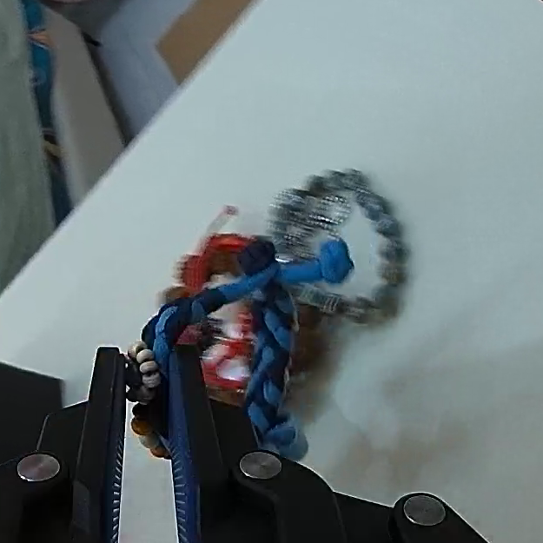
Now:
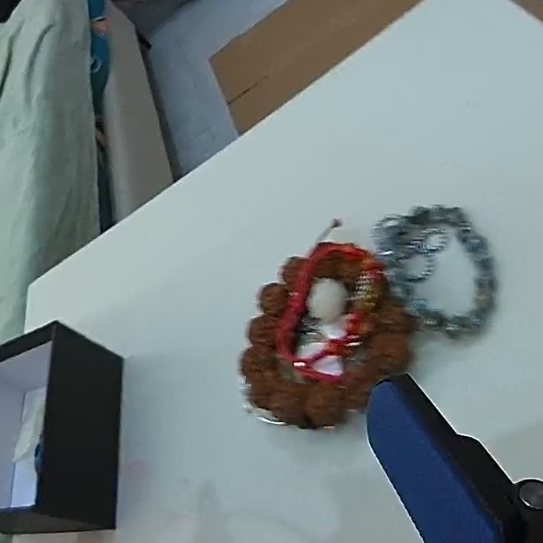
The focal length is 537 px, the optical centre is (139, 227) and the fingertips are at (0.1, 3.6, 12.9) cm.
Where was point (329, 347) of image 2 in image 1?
[230, 350]
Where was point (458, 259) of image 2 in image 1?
[362, 229]
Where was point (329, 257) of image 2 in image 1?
[220, 251]
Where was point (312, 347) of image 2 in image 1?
[216, 350]
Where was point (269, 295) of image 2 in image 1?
[171, 300]
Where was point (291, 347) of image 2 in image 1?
[196, 354]
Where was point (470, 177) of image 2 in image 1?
[372, 130]
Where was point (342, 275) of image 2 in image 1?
[236, 268]
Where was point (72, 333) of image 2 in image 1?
[2, 367]
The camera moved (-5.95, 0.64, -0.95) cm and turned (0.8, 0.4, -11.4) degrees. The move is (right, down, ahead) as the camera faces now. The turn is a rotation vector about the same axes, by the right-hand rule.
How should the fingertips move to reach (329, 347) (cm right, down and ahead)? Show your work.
Match in image 1: (230, 350)
Lens distortion: too large to triangulate
Estimated depth ~ 21.9 cm
Right of the camera ~ 8.3 cm
Down from the camera ~ 5.3 cm
Offset = (right, down, depth) - fingertips = (8.3, 5.3, 21.9) - (0.1, 3.6, 12.9) = (8.2, 1.7, 9.0) cm
If I closed now, would that point be between the fingertips? no
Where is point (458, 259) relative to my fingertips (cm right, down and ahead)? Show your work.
Match in image 1: (362, 229)
Lens distortion: too large to triangulate
Estimated depth ~ 21.2 cm
Right of the camera ~ 14.5 cm
Down from the camera ~ 1.5 cm
Offset = (right, down, depth) - fingertips = (14.5, 1.5, 21.2) - (0.1, 3.6, 12.9) = (14.4, -2.1, 8.3) cm
If I closed now, would that point be between the fingertips? no
